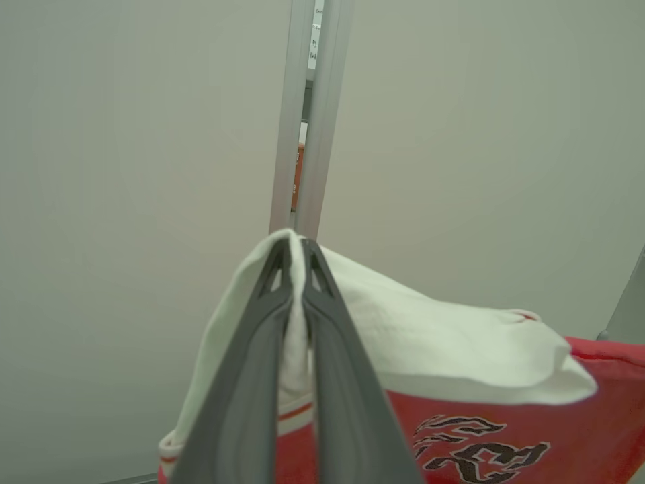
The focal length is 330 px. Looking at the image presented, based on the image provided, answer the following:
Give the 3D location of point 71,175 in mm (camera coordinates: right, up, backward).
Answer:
(-296, 79, -351)

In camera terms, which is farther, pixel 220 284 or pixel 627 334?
pixel 627 334

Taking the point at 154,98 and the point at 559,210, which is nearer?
the point at 154,98

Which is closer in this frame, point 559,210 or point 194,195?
point 194,195

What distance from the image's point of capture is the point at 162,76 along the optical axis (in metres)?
0.356

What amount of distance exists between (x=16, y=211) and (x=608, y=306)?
119.5 centimetres

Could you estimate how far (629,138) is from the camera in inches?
26.99

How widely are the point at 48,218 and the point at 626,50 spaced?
38.42 inches

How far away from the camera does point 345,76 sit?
44.2 centimetres

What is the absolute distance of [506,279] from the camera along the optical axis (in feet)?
2.232

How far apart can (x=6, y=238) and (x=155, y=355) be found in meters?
0.249

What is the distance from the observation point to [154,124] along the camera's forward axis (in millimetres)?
369

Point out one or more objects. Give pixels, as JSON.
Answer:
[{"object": "garment", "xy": [461, 350]}]

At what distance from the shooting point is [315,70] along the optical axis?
43.1 centimetres

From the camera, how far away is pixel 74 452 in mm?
466

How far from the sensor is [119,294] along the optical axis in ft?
1.368

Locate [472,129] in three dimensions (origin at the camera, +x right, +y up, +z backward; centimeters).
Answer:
(23.7, 17.9, -53.8)

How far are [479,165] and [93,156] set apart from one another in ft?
1.867
